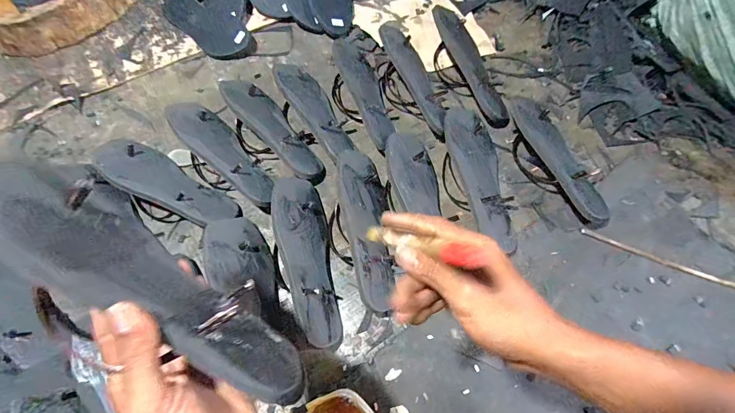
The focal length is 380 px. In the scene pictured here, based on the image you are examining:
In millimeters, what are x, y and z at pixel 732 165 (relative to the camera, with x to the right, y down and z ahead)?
(601, -68, 621)

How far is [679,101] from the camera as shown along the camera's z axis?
0.675 meters

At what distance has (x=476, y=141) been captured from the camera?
0.633 m

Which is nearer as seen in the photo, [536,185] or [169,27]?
[536,185]

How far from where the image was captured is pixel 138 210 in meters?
0.618

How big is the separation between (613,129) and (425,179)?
0.352 meters

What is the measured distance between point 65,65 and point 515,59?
2.915 feet

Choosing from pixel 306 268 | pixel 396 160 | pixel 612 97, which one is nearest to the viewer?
pixel 306 268

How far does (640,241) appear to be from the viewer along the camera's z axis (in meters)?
0.572

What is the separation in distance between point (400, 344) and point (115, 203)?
0.503 metres

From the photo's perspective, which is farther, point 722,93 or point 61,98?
point 61,98

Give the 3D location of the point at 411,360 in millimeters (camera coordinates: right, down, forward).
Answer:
(59, 209, 511)

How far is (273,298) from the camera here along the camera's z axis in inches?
21.63

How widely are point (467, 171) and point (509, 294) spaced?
1.125 feet

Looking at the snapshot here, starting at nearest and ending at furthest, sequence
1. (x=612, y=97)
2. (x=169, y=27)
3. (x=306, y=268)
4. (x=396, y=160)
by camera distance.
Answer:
(x=306, y=268), (x=396, y=160), (x=612, y=97), (x=169, y=27)

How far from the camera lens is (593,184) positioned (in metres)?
0.595

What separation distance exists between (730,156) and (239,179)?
0.806 metres

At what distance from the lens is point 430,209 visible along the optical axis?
573 millimetres

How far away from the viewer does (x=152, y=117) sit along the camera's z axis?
0.710 metres

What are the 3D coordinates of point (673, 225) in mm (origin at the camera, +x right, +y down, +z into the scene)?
(475, 29, 585)

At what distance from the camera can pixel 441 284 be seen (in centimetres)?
28.1

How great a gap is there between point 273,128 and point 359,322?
1.134 feet

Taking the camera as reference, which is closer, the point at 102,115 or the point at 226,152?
the point at 226,152
